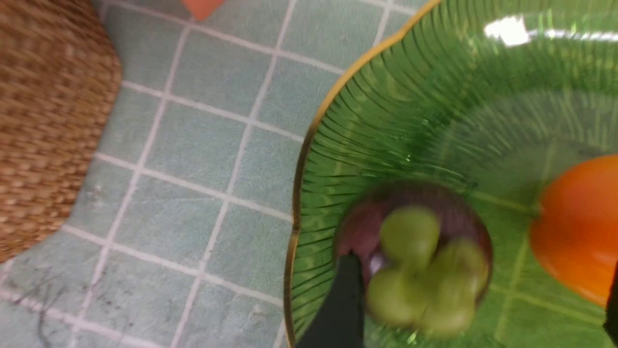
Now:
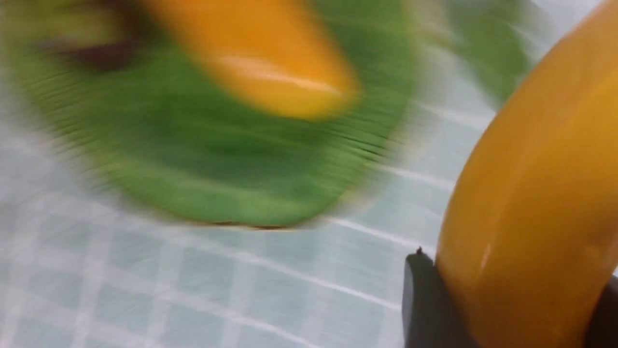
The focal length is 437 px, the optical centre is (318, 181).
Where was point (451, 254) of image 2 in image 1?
moved
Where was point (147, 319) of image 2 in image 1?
out of view
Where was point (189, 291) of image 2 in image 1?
out of view
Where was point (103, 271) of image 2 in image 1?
out of view
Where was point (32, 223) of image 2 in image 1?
out of view
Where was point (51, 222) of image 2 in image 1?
out of view
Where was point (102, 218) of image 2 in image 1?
out of view
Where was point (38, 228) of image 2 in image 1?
out of view
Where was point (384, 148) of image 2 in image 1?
out of view
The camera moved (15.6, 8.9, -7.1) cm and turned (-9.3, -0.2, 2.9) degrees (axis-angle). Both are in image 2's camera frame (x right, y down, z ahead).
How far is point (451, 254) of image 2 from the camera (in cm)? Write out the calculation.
Match in image 1: it moved, so can't triangulate
Depth ≈ 9.4 cm
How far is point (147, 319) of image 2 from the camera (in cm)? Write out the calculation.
Match in image 1: out of view, so can't triangulate
Depth ≈ 29.3 cm
